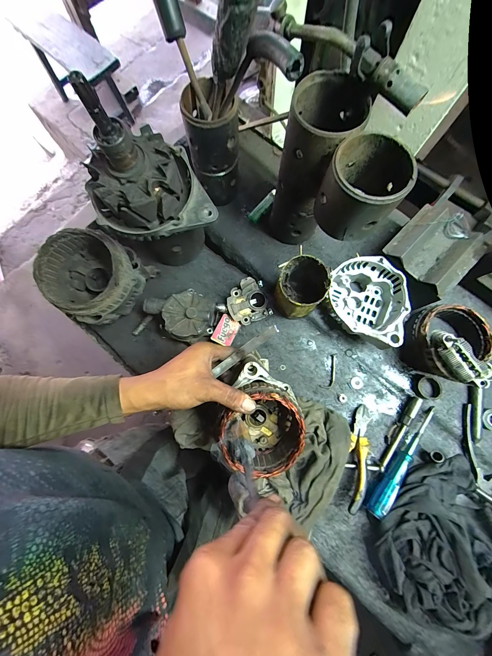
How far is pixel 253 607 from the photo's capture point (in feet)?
0.39

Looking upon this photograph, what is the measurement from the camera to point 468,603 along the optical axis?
31.6cm

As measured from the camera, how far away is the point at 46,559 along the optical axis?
199 millimetres

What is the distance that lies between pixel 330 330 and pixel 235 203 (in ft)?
1.02

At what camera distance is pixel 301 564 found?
0.470 feet

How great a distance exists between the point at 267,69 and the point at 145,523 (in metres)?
0.62

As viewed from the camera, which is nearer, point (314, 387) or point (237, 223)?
point (314, 387)

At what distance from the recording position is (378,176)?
1.043 ft

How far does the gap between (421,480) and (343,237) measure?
39.1cm

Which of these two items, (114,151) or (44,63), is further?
(44,63)

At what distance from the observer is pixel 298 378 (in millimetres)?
461

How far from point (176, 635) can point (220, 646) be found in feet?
0.08

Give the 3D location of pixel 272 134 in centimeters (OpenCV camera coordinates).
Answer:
(5.2, -38.6, 51.6)

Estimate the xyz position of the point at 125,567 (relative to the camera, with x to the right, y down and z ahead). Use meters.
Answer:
(-0.122, 0.243, 0.263)

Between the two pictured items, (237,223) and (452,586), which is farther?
(237,223)

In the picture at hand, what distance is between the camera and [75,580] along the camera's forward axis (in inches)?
8.20

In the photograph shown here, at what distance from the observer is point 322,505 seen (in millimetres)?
386

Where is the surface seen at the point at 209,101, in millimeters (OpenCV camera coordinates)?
(-55, -342, 391)

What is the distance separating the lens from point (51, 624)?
0.18m

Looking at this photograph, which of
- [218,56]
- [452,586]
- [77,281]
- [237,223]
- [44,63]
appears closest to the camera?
[218,56]

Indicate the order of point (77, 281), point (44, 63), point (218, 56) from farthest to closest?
point (44, 63)
point (77, 281)
point (218, 56)

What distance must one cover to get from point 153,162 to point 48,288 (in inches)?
10.02

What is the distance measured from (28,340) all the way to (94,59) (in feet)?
5.04
